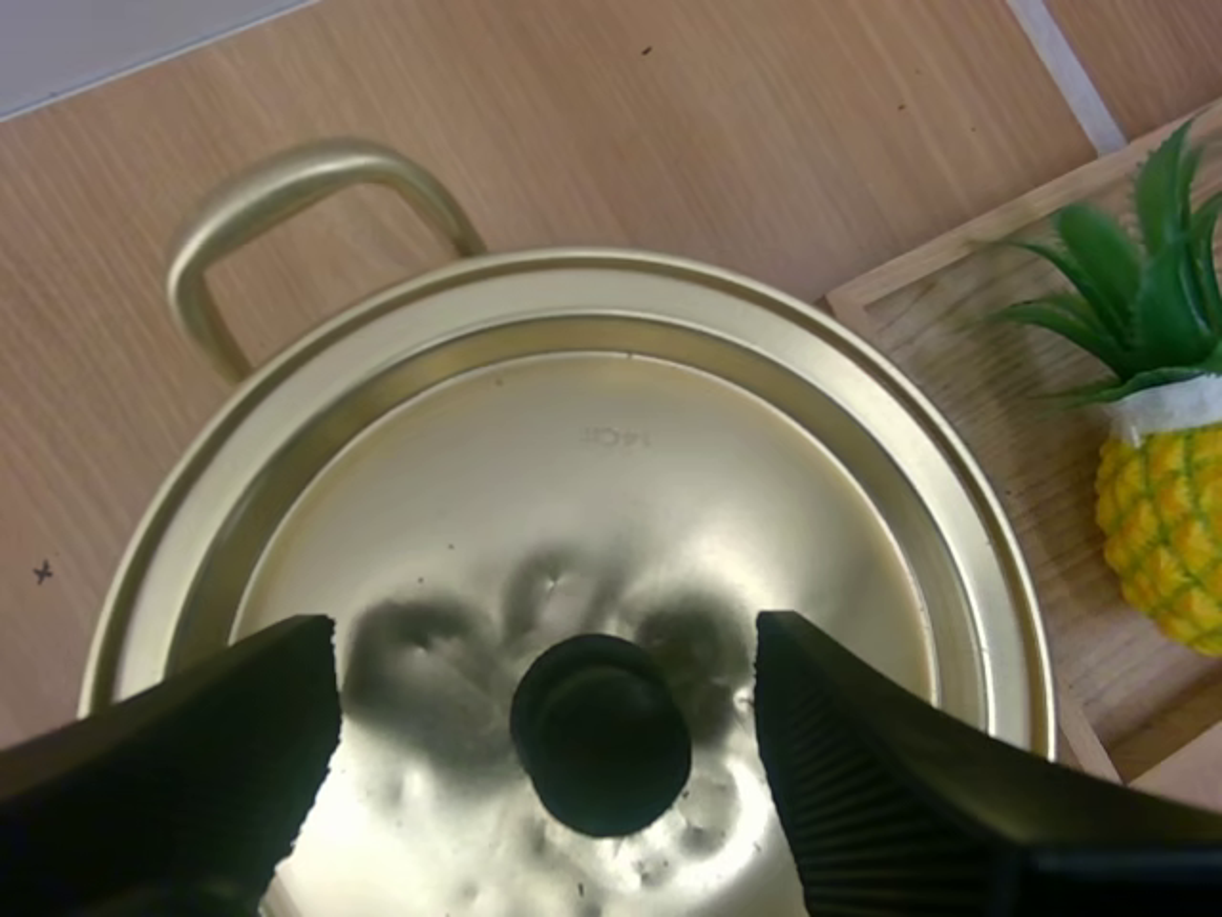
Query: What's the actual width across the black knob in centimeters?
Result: 2.4
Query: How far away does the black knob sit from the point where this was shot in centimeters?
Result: 10.5
